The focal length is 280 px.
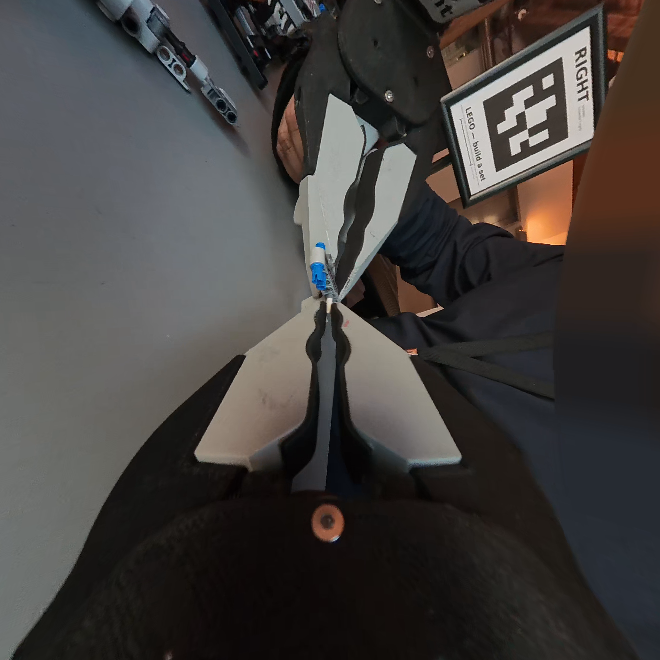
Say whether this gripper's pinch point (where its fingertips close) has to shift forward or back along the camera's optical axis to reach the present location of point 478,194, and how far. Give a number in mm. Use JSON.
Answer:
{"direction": "forward", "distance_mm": 540}

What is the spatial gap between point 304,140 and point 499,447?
0.155 meters

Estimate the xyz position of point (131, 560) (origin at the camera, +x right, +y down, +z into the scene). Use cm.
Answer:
(-3.3, 3.8, 4.5)

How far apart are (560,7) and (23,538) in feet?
21.281

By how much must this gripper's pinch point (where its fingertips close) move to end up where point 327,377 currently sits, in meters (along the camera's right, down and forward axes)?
(-0.002, 0.051, 0.059)

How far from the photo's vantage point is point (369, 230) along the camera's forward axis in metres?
0.162

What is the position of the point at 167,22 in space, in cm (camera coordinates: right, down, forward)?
(-8.4, -15.9, 14.3)

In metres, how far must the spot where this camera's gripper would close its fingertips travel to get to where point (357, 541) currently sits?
0.117

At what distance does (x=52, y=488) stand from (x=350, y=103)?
0.198m

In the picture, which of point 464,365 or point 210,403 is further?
point 464,365

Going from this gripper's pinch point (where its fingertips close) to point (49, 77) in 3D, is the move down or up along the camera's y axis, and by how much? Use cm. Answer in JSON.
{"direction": "up", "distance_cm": 7.9}

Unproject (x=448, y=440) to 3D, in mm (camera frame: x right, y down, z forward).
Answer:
(29, 27, 68)

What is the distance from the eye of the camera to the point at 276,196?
8.90 inches

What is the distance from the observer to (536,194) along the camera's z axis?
4570 millimetres

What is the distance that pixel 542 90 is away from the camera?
1.910 feet

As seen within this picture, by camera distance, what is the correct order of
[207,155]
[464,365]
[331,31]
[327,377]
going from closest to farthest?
[331,31], [207,155], [327,377], [464,365]

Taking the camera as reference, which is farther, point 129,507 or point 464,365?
point 464,365

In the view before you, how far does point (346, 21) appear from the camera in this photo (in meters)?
0.134

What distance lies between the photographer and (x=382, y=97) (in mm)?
149

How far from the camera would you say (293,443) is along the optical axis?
6.8 centimetres

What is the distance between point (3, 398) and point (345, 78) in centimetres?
18.7

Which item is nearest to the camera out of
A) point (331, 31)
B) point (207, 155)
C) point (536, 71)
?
point (331, 31)

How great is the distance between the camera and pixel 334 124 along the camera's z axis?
14.3 centimetres

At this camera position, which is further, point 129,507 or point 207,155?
point 207,155

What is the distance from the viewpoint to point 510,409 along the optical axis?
230mm

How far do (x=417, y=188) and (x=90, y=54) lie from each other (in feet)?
0.560

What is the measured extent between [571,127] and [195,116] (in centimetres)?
81.7
